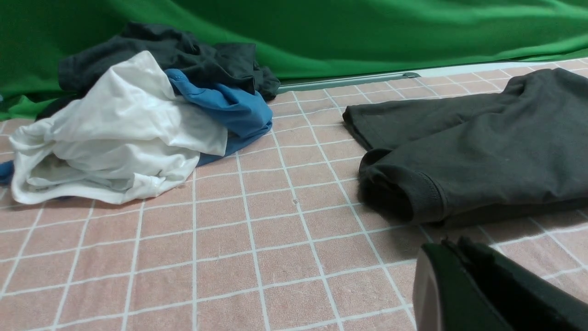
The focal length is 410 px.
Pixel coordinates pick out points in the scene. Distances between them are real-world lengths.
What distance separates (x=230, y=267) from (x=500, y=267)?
24.9cm

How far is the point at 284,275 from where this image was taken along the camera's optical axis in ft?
1.031

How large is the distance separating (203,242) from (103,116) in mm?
153

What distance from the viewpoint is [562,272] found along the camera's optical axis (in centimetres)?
30.5

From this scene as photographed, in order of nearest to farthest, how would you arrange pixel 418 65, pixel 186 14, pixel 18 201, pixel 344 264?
1. pixel 344 264
2. pixel 18 201
3. pixel 186 14
4. pixel 418 65

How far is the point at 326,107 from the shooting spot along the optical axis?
561mm

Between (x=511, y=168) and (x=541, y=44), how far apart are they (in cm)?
45.1

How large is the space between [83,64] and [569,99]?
22.34 inches

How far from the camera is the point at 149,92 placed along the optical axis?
42.1cm

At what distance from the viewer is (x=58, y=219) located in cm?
38.0

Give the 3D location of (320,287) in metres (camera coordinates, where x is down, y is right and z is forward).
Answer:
(0.085, 0.019, 0.303)

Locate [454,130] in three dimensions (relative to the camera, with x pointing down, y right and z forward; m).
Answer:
(-0.042, 0.169, 0.444)

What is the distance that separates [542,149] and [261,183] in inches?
10.78

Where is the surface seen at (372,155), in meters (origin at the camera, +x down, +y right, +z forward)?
(-0.015, 0.079, 0.425)

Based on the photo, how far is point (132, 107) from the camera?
1.295 ft

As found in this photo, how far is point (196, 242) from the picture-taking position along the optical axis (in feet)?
1.142

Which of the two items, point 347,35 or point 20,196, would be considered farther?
point 347,35

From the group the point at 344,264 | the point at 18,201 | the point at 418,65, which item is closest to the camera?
the point at 344,264

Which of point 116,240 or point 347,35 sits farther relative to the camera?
point 347,35

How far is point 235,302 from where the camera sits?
0.294 m

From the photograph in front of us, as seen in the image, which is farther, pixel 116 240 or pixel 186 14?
pixel 186 14

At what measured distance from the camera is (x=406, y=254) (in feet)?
1.074

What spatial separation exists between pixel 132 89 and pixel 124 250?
158mm
